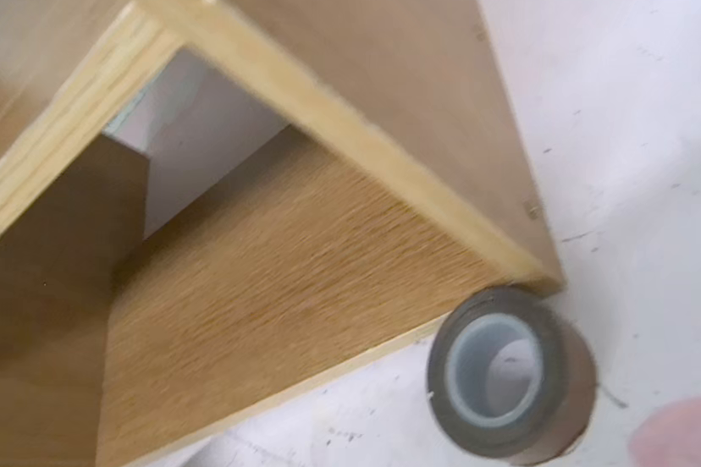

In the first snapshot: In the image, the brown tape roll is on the right.
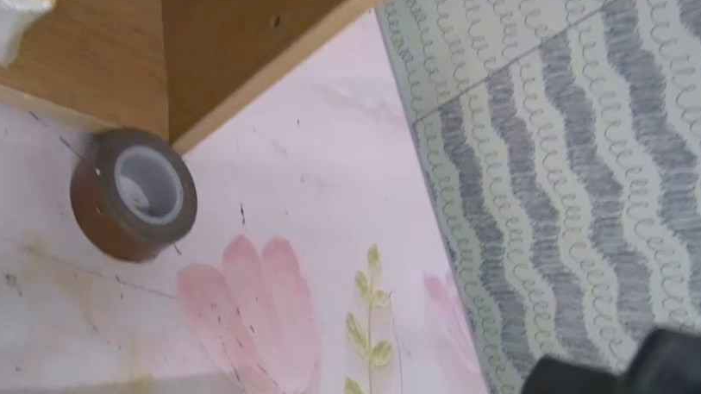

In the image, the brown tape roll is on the left.
